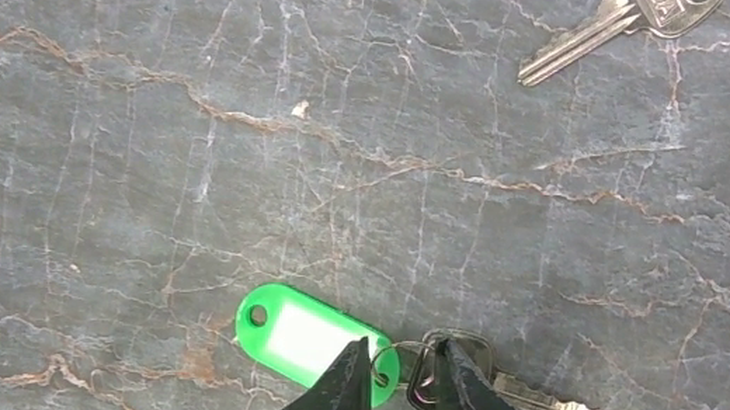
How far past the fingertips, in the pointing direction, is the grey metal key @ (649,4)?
6.6 centimetres
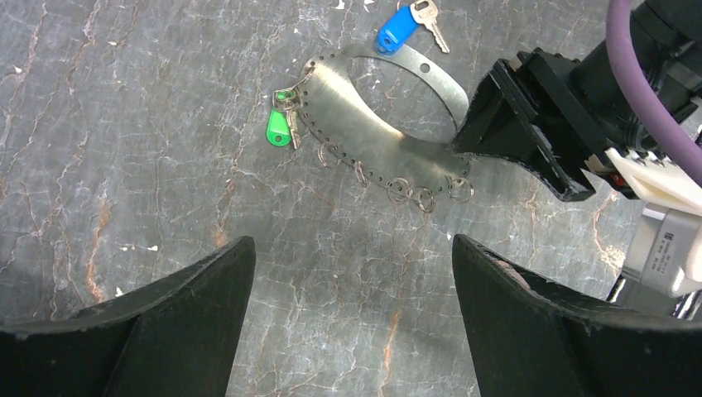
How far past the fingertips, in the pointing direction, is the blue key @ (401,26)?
23.3 centimetres
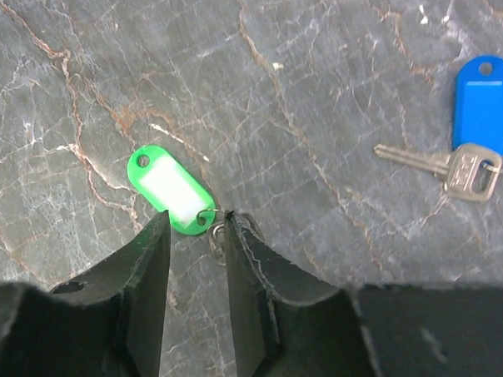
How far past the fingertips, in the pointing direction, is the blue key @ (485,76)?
5.3 centimetres
